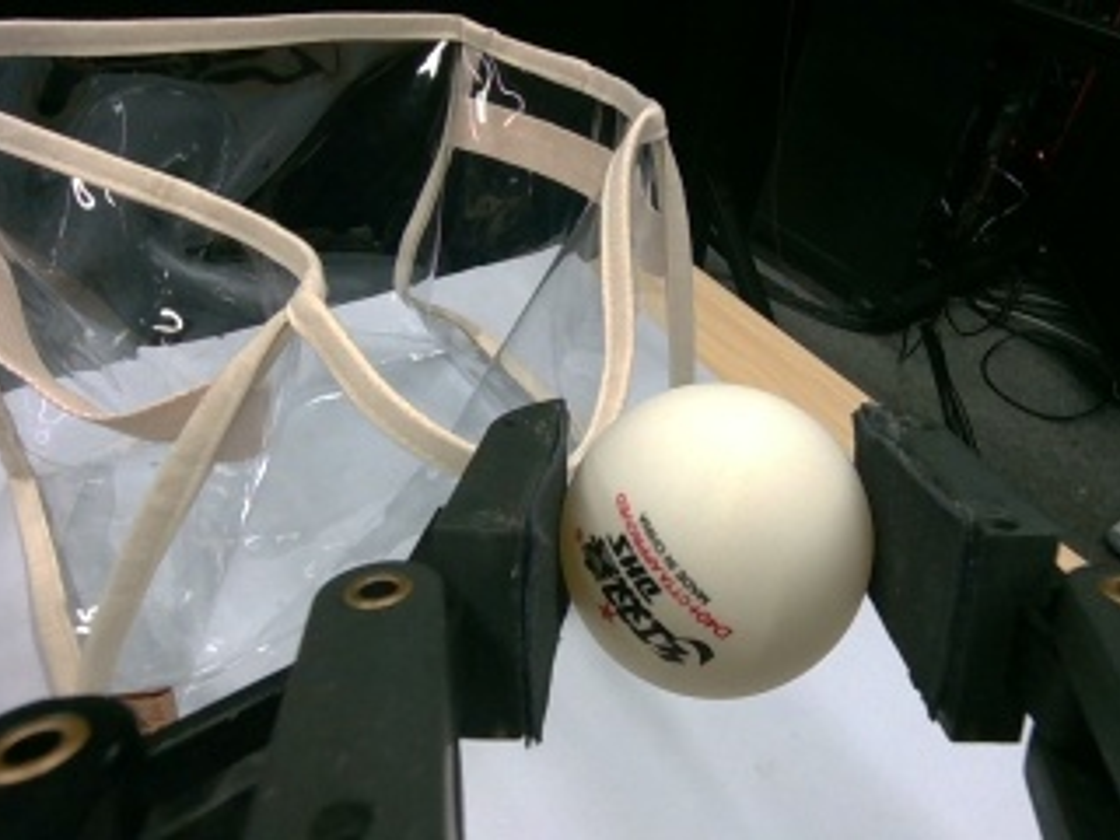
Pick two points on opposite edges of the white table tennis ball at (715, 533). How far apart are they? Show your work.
Real size ≈ 3.7 cm
Endpoints: (715, 386), (715, 694)
Apparent size = 694 − 386 = 308 px
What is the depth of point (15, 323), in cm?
24.7
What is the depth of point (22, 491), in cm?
35.5
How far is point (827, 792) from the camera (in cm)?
29.3
